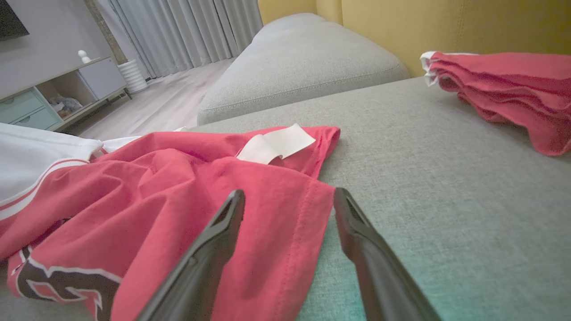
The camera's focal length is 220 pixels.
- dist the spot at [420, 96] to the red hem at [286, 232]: 24.2cm
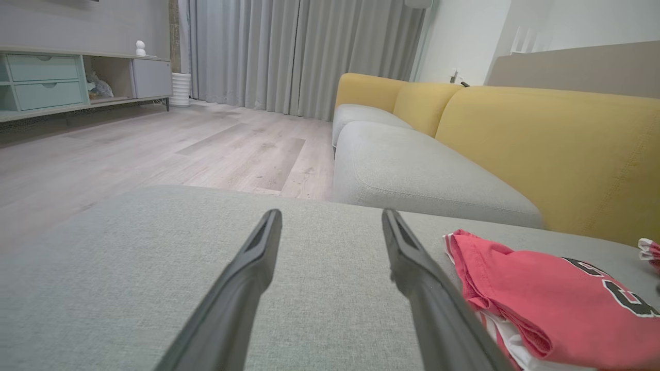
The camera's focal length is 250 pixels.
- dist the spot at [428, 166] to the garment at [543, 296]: 59.3cm
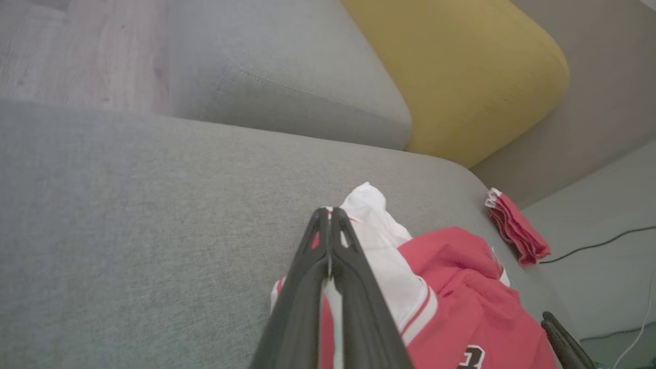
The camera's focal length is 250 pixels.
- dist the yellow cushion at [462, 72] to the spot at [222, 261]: 74.1cm
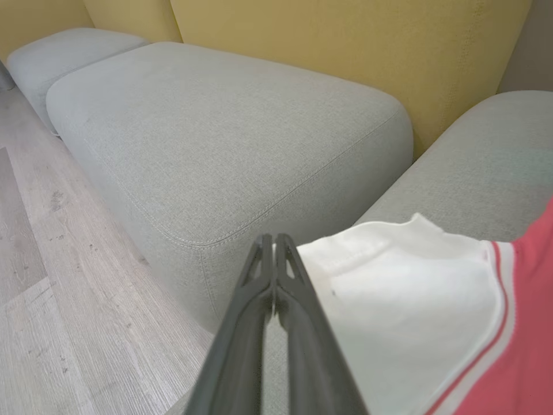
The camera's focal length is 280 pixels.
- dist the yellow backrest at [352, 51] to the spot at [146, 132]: 49.2cm
